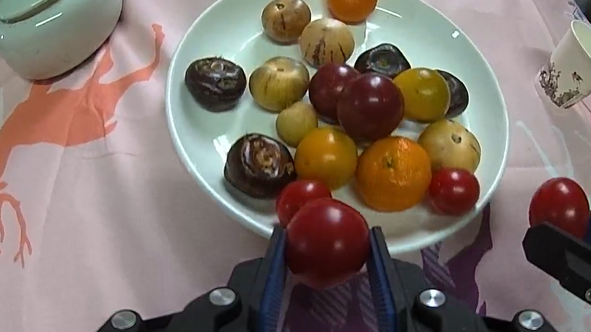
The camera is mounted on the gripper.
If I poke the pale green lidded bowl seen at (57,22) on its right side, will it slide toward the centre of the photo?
no

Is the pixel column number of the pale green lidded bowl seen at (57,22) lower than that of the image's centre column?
yes

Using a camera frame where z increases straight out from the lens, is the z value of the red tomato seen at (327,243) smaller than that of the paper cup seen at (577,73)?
yes

